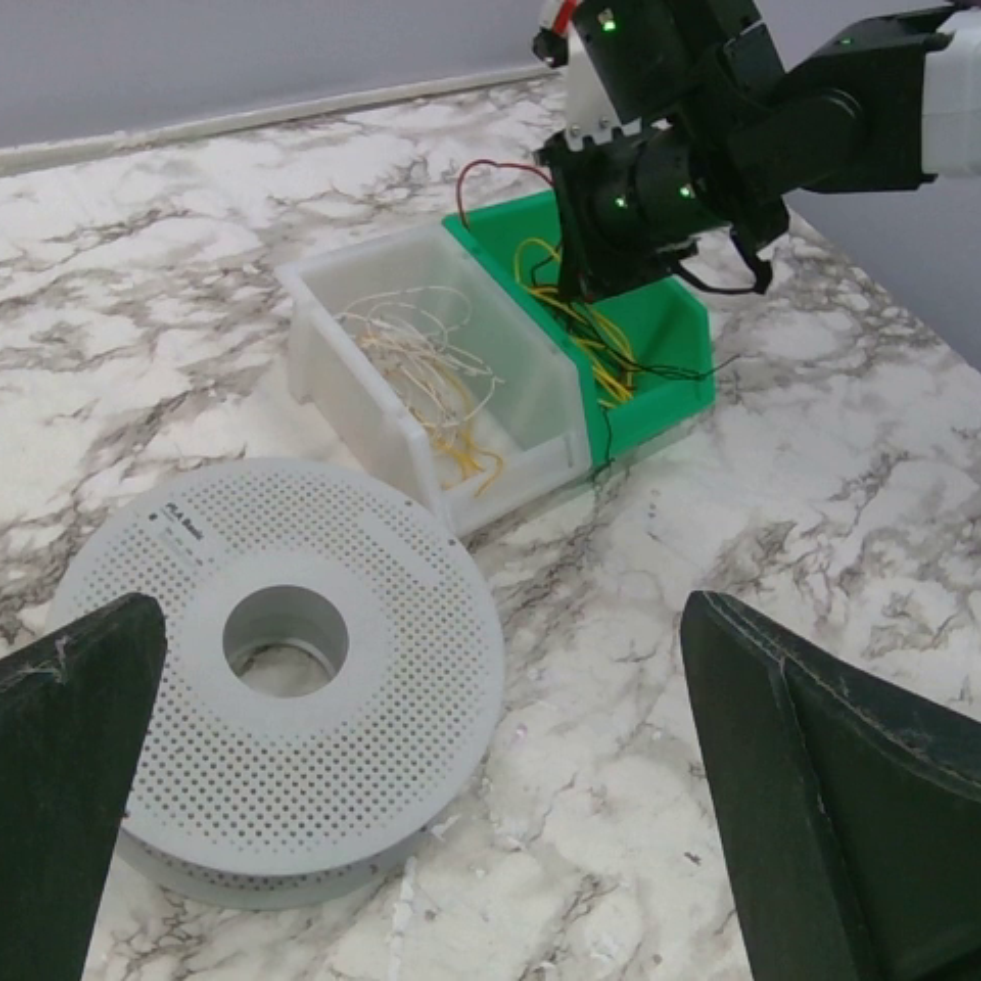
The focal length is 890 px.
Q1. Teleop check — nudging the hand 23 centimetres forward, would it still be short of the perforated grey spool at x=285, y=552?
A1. No

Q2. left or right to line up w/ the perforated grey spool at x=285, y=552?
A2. Left

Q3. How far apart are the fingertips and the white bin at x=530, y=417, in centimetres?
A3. 41.4 centimetres

